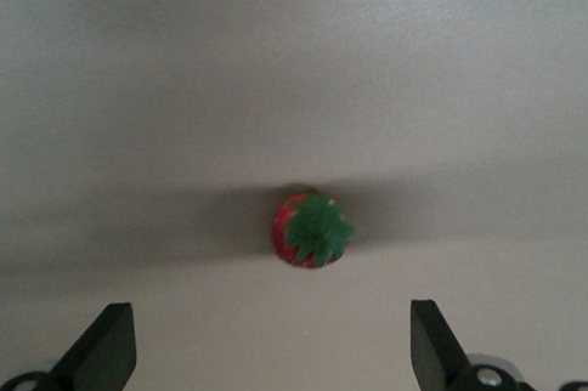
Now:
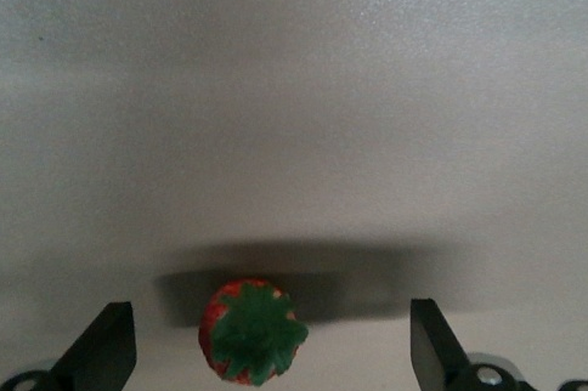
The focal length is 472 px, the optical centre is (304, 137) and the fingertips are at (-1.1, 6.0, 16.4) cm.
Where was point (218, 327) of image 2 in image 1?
[290, 222]
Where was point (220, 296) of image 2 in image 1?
[287, 203]
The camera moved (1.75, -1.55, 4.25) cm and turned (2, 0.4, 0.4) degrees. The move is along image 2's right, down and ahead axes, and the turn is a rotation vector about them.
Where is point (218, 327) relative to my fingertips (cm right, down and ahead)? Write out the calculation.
Match in image 1: (290, 222)
Lens distortion: small
Without the rotation = (290, 222) rotated by (-2, -0.4, -0.4) degrees = (287, 239)
Parallax in y = 239 - 327 = -88 px
Pixels from centre = 239 - 137 = 102 px
Depth = (focal length * move down - pixels from centre * move ahead) / parallax = (472 * (-1.55) - 102 * 4.25) / (-88) = (-731.6 - 433.5) / (-88) = -1165.1 / (-88) = 13.2 cm
Right of the camera = (x - centre x) * depth / focal length = (218 - 304) * 13.2 / 472 = -2.4 cm
Down from the camera = (y - centre y) * depth / focal length = (327 - 137) * 13.2 / 472 = 5.3 cm
From the fingertips = (right, down, depth) - fingertips = (-2.4, 5.3, 13.2) - (-1.1, 6.0, 16.4) = (-1.3, -0.7, -3.2) cm
Would the fingertips close on that exact spot? maybe
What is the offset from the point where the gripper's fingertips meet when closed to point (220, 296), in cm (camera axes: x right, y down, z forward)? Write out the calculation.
Match in image 1: (287, 203)
Lens distortion: small
Without the rotation = (287, 203) rotated by (-2, -0.4, -0.4) degrees = (284, 220)
Parallax in y = 220 - 296 = -76 px
Pixels from centre = 220 - 137 = 83 px
Depth = (focal length * move down - pixels from centre * move ahead) / parallax = (472 * (-1.55) - 83 * 4.25) / (-76) = (-731.6 - 352.75) / (-76) = -1084.35 / (-76) = 14.3 cm
Right of the camera = (x - centre x) * depth / focal length = (220 - 304) * 14.3 / 472 = -2.5 cm
Down from the camera = (y - centre y) * depth / focal length = (296 - 137) * 14.3 / 472 = 4.8 cm
From the fingertips = (right, down, depth) - fingertips = (-2.5, 4.8, 14.3) - (-1.1, 6.0, 16.4) = (-1.4, -1.2, -2.1) cm
Would the fingertips close on that exact spot? maybe
